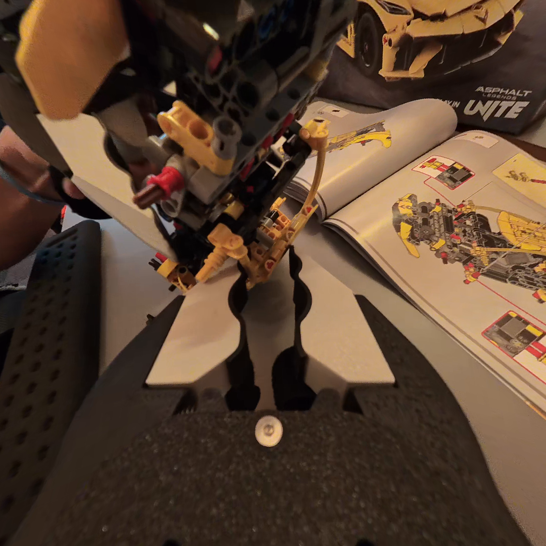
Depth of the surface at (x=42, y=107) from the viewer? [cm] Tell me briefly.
In camera coordinates, the surface at (x=42, y=107) has a depth of 8.6 cm.
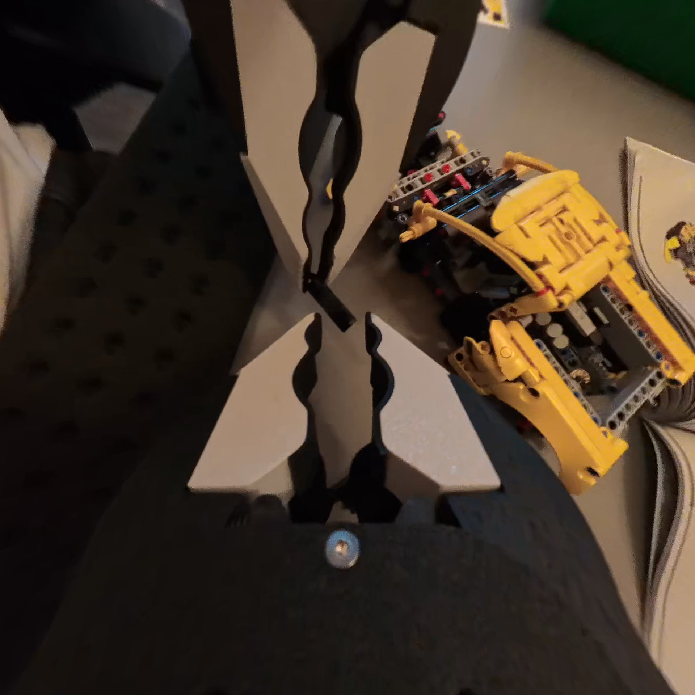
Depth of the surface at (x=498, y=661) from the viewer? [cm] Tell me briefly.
In camera coordinates, the surface at (x=498, y=661) has a depth of 3.9 cm.
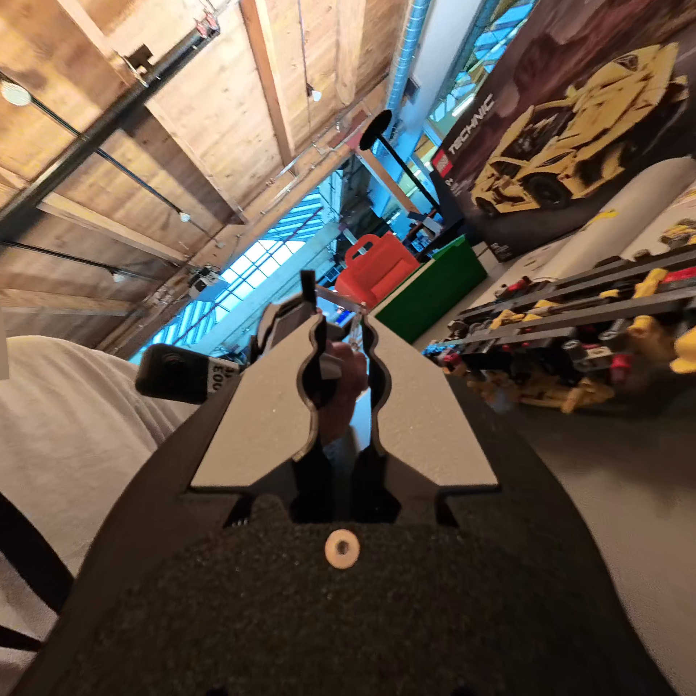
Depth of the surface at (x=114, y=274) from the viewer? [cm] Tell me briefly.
In camera coordinates, the surface at (x=114, y=274) has a depth of 415.1 cm.
